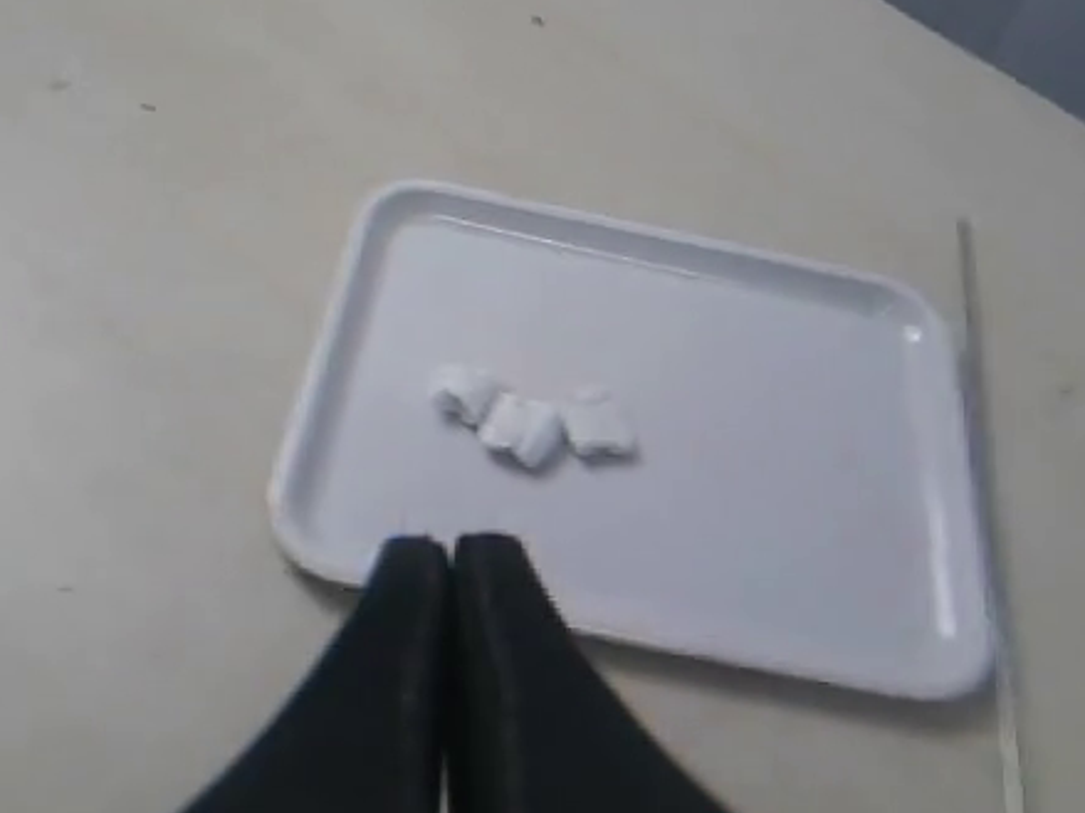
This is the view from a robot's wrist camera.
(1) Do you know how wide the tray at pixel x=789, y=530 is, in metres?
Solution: 0.258m.
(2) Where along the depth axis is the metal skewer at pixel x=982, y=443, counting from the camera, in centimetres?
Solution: 49.7cm.
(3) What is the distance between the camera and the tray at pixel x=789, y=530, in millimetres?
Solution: 454mm.
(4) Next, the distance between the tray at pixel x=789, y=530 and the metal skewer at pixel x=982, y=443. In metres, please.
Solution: 0.102m.
